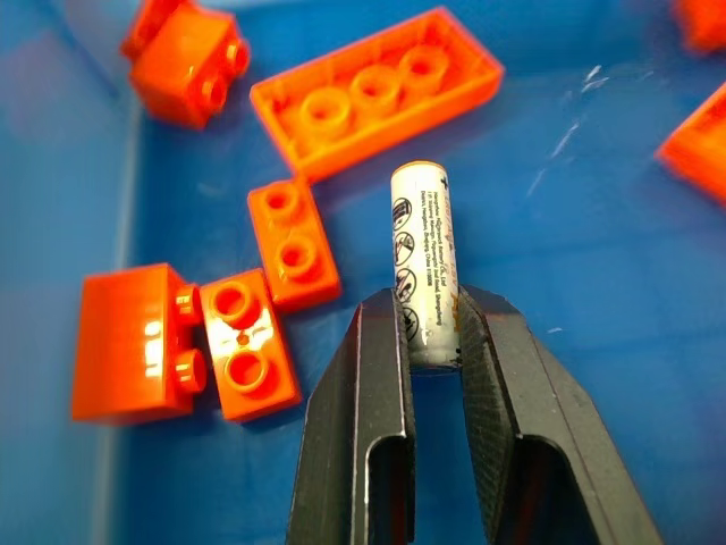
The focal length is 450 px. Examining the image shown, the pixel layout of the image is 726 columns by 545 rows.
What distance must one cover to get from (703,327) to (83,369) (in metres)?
0.150

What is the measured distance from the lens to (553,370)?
69mm

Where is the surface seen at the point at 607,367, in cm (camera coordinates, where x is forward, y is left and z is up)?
(11.0, -6.2, -2.4)

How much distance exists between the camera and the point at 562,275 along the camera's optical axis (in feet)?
0.393

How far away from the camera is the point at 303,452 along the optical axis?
0.208 feet

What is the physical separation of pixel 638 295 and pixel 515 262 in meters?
0.032

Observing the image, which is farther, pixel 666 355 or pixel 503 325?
pixel 666 355

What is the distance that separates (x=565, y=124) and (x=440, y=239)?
67 millimetres

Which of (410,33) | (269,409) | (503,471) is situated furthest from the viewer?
(410,33)

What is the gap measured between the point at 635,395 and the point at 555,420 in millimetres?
62

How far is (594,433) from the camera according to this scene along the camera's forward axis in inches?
2.40

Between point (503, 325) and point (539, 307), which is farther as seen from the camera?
point (539, 307)

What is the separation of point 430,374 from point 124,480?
0.076 meters

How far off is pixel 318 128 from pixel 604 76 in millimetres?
98

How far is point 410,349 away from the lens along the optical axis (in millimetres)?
94

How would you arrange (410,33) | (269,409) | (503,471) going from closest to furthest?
(503,471) → (269,409) → (410,33)

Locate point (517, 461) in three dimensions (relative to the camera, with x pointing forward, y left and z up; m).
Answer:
(0.062, -0.023, -0.027)

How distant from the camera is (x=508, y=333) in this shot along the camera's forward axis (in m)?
0.075

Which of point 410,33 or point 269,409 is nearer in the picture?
point 269,409

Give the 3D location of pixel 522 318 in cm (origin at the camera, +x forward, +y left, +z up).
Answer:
(8.0, -2.9, -0.8)

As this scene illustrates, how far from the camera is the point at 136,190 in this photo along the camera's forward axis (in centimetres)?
13.5

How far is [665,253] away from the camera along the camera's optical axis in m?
0.120

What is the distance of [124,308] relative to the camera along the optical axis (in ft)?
0.341
